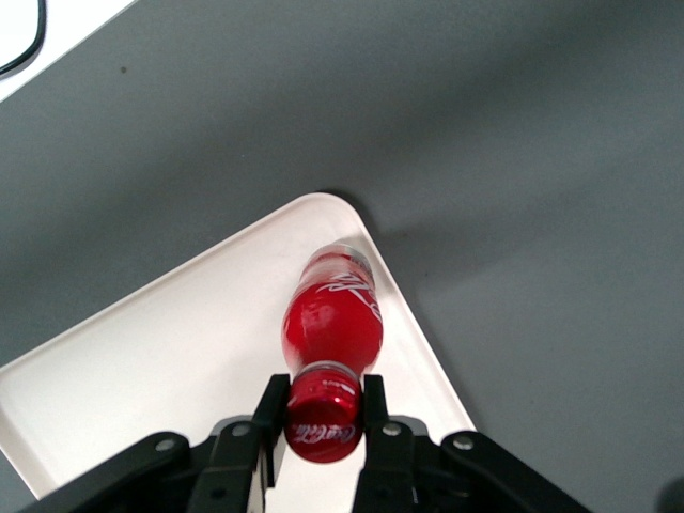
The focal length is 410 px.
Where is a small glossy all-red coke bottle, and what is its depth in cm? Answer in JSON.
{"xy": [332, 320], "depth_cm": 18.2}
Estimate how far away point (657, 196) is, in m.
0.300
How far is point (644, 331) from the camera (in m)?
0.318
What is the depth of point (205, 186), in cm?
31.5
